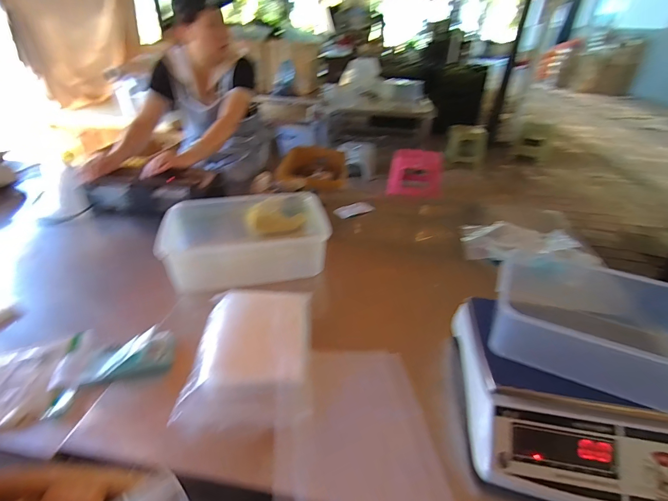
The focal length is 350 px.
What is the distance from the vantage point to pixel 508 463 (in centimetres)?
45.5

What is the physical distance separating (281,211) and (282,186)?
0.912ft

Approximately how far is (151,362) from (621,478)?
69.9 centimetres

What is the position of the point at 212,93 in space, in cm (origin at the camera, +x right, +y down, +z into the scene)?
(-47.1, -60.8, 134.1)

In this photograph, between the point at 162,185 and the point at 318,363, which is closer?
the point at 318,363

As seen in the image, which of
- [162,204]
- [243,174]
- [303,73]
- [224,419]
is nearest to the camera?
[224,419]

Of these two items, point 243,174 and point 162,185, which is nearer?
point 162,185

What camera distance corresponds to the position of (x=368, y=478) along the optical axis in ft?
1.60

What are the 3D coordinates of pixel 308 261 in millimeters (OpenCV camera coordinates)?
(-61, 25, 823)

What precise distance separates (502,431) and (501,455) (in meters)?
0.03

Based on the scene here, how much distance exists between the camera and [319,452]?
50.1 cm

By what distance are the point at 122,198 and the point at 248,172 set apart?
21.75 inches

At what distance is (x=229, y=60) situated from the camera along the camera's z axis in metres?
1.29

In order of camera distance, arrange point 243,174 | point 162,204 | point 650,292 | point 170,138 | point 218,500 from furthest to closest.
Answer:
point 170,138 > point 243,174 > point 162,204 > point 650,292 > point 218,500

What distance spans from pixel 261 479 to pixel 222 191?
0.90 m

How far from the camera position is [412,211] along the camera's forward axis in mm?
2452

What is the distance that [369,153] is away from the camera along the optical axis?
2666 mm

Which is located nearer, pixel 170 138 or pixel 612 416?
pixel 612 416

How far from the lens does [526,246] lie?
1055 mm

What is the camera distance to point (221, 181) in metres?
1.17

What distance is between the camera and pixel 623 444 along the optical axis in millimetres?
448

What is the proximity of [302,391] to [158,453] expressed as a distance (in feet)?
0.71

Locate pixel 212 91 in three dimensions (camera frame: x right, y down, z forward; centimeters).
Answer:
(-46.9, -61.6, 133.6)
